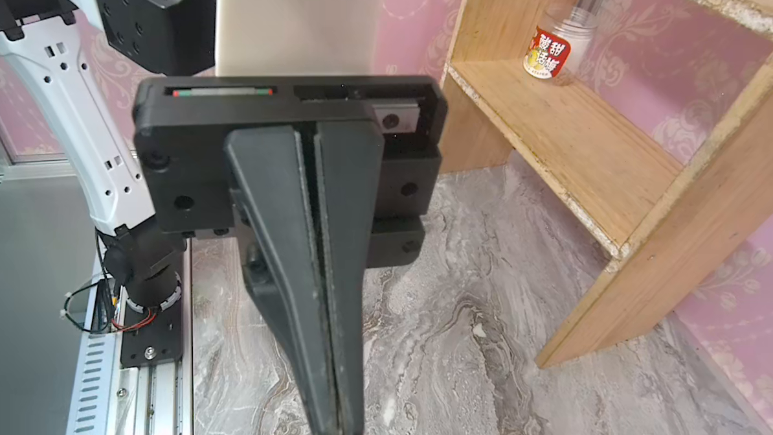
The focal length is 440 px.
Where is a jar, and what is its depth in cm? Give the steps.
Location: (555, 47)
Edge pixels: (534, 33), (586, 53)
Apparent size = √((586 − 534)² + (53 − 33)²) = 56 px
Actual size ≈ 8.0 cm
Depth = focal length × actual size / apparent size = 440 × 8.0 / 56 = 62.9 cm
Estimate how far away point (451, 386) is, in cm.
56.2
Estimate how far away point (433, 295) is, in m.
0.654
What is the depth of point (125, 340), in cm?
54.4
